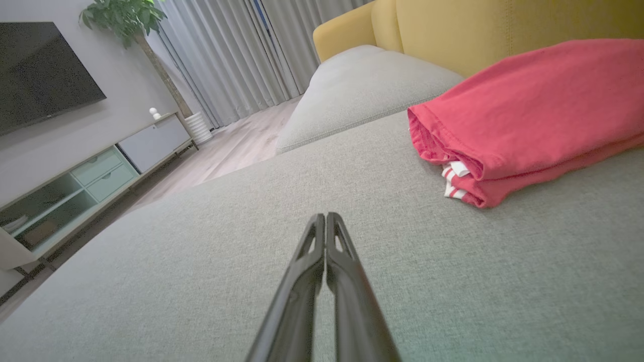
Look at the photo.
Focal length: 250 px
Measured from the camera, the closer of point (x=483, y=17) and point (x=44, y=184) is point (x=483, y=17).
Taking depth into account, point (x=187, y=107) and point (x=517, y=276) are 147.8 in apart.
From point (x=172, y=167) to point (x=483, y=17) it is 117.3 in.
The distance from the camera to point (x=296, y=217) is 10.6 in.
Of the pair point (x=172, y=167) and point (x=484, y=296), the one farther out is point (x=172, y=167).
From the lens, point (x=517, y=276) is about 6.0 in away.
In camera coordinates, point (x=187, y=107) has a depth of 124.4 in.
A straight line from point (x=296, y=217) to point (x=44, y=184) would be 86.3 in long.
